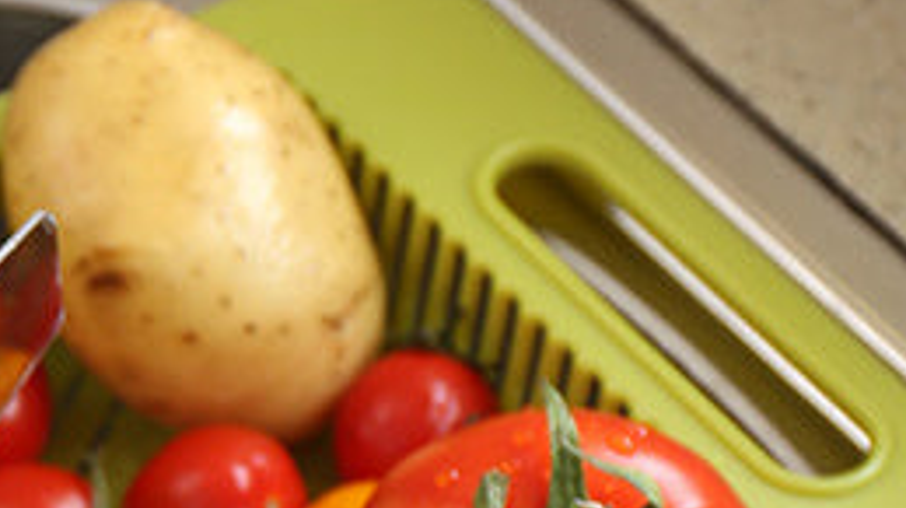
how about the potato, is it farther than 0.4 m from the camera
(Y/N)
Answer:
Y
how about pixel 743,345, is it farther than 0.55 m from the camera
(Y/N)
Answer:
Y
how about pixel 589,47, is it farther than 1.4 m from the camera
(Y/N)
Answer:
N
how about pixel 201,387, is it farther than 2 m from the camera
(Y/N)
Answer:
N
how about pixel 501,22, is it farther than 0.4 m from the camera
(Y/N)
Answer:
Y
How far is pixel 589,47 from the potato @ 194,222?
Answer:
0.109 m
